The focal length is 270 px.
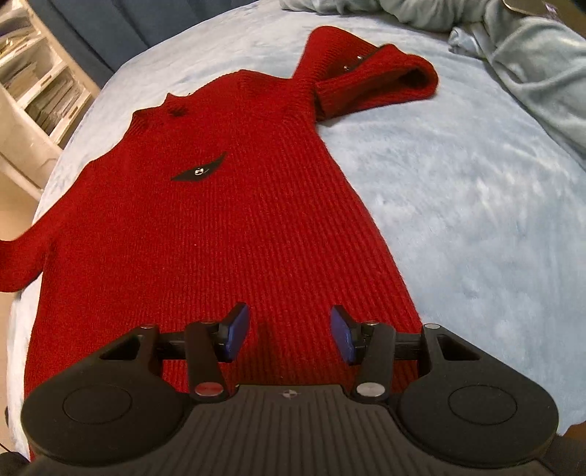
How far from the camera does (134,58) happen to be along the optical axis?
0.886 m

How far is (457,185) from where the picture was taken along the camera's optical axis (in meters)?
0.218

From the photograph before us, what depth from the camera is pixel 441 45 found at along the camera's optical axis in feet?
1.117

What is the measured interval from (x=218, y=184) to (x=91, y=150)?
508 millimetres

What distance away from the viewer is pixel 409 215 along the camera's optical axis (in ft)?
0.721

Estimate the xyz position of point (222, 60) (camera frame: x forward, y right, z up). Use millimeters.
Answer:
(505, -157, 421)

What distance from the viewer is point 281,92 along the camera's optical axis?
0.303 meters

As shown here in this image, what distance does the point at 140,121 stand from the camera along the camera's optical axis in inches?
15.34

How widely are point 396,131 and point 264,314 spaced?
0.766 ft

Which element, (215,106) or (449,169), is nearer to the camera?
(449,169)

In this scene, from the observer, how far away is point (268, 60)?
435 mm

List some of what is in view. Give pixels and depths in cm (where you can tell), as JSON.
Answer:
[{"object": "red knit sweater", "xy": [233, 233], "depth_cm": 23.3}, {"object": "crumpled teal blanket", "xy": [531, 55]}, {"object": "light blue blanket", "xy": [476, 205], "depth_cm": 20.5}]

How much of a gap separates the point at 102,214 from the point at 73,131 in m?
1.017

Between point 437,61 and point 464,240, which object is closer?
point 464,240

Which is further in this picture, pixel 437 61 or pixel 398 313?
pixel 437 61

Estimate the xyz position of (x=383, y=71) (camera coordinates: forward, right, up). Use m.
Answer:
(0.256, 0.106, 0.200)

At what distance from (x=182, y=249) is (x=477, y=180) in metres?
0.291

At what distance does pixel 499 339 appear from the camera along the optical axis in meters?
0.153
